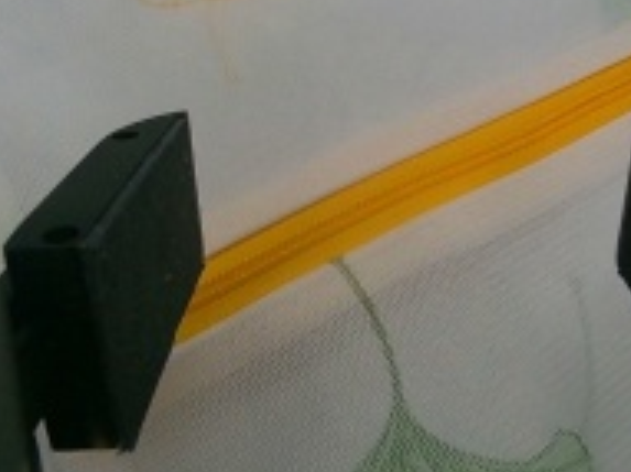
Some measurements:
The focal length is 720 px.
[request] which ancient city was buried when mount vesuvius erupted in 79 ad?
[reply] pompeii was buried by that eruption, along with nearby towns like herculaneum.
[request] What distance separates pixel column 503, row 156 from the camera?
[reply] Roughly 14.1 centimetres.
[request] I need to know which of pixel column 252, row 463 and pixel column 378, row 146 is farther from the camera.
[reply] The farther one is pixel column 378, row 146.
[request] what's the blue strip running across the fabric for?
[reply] the strip is yellow-orange, not blue
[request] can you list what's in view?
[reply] black gripper fingers, a yellow-orange zipper, pale patterned fabric
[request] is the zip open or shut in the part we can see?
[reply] it looks shut along the part in view.
[request] What's the depth to pixel column 559, row 189?
[reply] The camera is 13.8 centimetres from pixel column 559, row 189.
